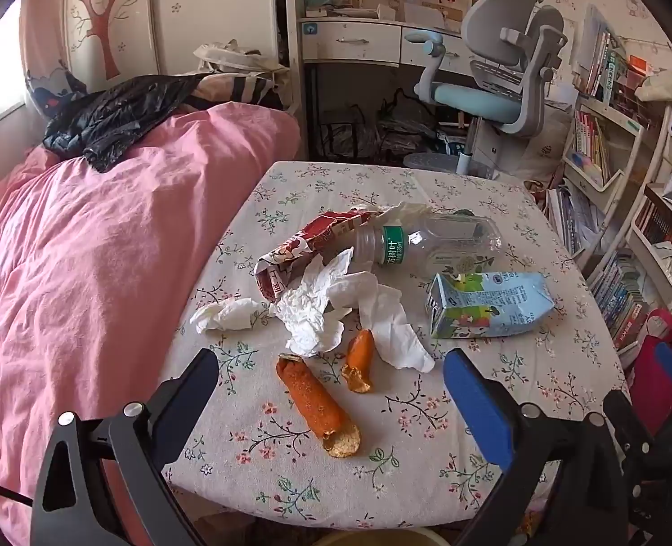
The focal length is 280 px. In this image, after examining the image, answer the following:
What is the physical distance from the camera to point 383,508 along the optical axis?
5.26 inches

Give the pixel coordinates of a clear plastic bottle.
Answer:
(425, 242)

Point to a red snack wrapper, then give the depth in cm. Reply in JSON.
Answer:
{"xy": [303, 247], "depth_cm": 22.0}

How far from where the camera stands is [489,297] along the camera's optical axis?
0.744 ft

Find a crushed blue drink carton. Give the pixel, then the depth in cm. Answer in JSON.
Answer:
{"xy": [487, 305], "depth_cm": 21.6}

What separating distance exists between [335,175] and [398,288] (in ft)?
0.793

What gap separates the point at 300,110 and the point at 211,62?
427 millimetres

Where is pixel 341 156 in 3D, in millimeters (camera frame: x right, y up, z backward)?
(33, 625, -1400)

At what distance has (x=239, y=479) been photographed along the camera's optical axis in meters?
0.144

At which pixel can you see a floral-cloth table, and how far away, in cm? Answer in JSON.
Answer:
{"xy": [420, 476], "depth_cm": 15.0}

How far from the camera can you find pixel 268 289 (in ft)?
0.813

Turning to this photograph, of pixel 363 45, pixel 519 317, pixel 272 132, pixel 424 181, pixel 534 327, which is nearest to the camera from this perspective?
pixel 519 317

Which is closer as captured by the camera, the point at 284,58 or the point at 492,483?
the point at 492,483

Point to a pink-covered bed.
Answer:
(83,274)

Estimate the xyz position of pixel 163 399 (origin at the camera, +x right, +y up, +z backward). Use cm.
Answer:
(-5.5, -4.0, -6.9)

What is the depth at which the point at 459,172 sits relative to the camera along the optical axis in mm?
957

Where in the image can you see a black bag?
(114, 112)

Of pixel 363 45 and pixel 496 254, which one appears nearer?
pixel 496 254

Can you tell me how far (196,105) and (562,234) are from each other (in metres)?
1.229

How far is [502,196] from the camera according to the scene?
1.350ft

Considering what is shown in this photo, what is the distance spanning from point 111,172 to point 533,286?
0.660m

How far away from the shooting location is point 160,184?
0.319 m

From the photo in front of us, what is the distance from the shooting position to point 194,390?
3.30 inches
